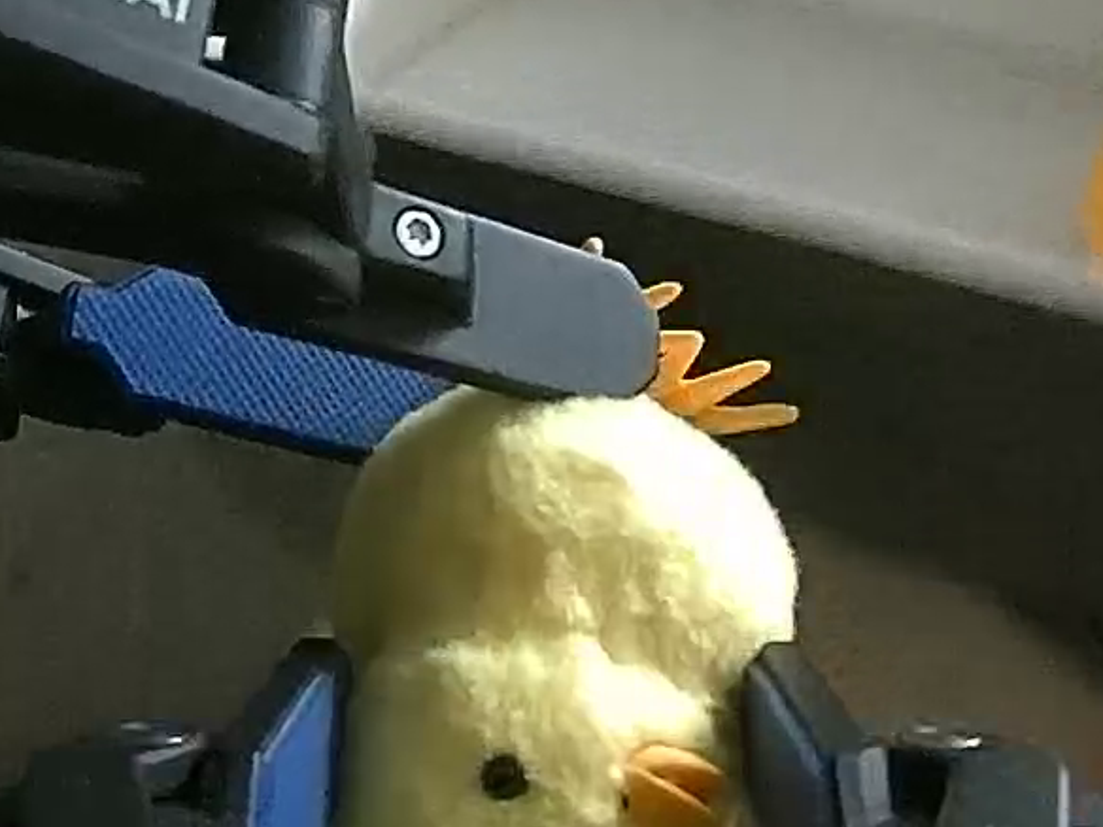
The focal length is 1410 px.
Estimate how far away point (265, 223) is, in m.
0.118
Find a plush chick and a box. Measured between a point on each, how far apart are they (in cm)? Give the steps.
Plush chick: at (559, 590), depth ≈ 12.8 cm
Box: at (811, 34), depth ≈ 37.6 cm
Offset across the image ≈ 12.8 cm
Depth offset = 37.6 - 12.8 = 24.8 cm
Straight-line distance = √(offset across the image² + depth offset²) = √(12.8² + 24.8²) = 27.9 cm
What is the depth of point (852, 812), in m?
0.096
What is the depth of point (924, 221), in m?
0.299
